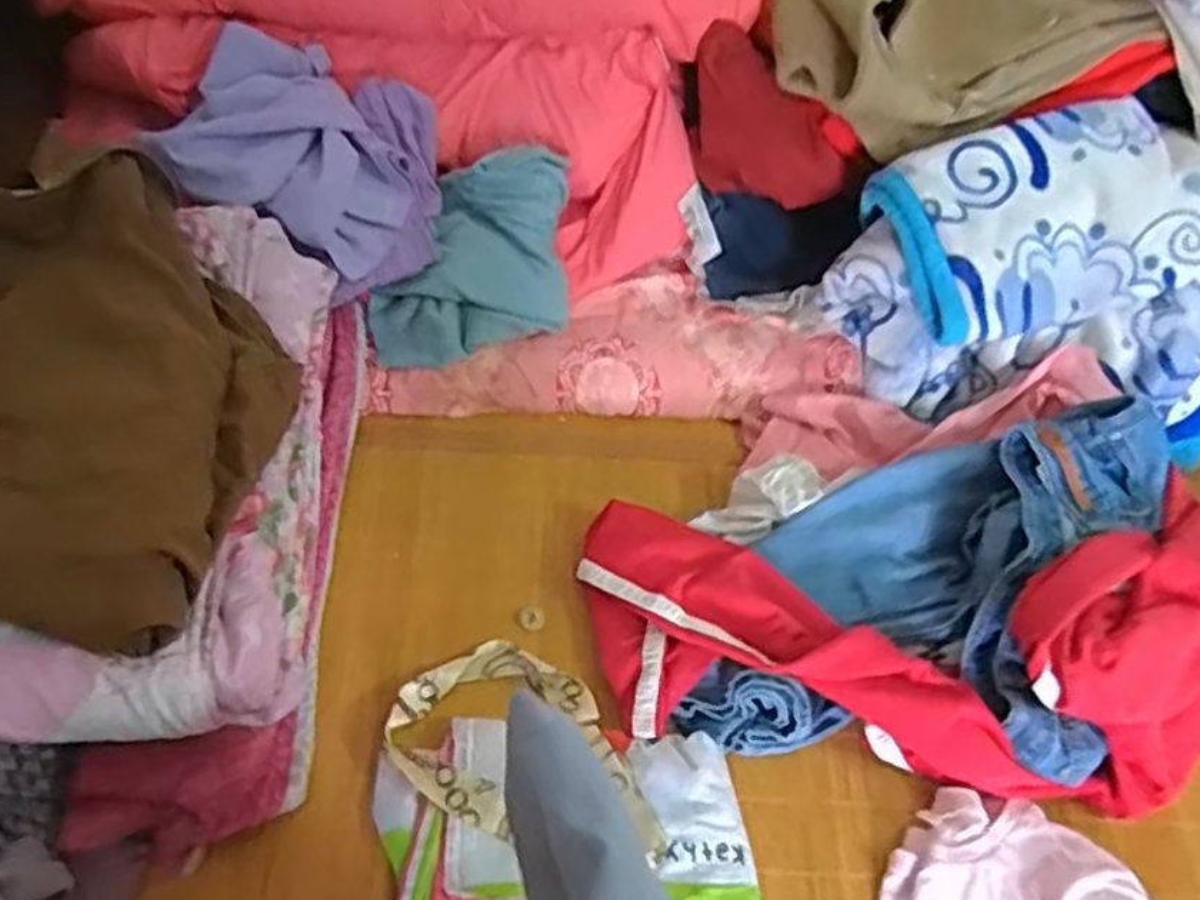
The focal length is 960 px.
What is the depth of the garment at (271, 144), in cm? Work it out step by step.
Opposite edges: (198, 84), (434, 242)
True span: about 29.7 cm
Span in pixels = sqrt((434 - 198)^2 + (242 - 84)^2) = 284 px
Distance = focal length * true span / span in pixels = 960 * 29.7 / 284 = 100.4 cm
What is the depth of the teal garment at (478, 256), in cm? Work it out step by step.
Opposite edges: (468, 166), (466, 358)
True span: about 20.4 cm
Span in pixels = sqrt((468 - 466)^2 + (358 - 166)^2) = 192 px
Distance = focal length * true span / span in pixels = 960 * 20.4 / 192 = 102.0 cm
